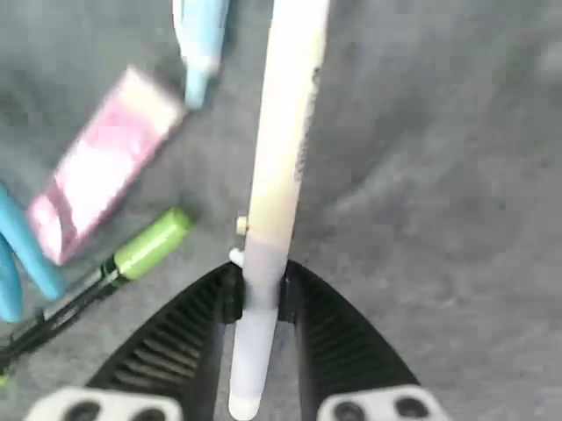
Query: In terms of depth, which comes first from the camera: the surface at x=40, y=338 or the surface at x=519, y=139?
Result: The surface at x=519, y=139.
Query: Range to the blue pen at pixel x=200, y=34?
Result: 10 cm.
Query: What's the camera depth reading for the white pen at pixel x=286, y=131?
Result: 10 cm.
Query: Report the depth value at the surface at x=58, y=150.
Result: 12 cm.
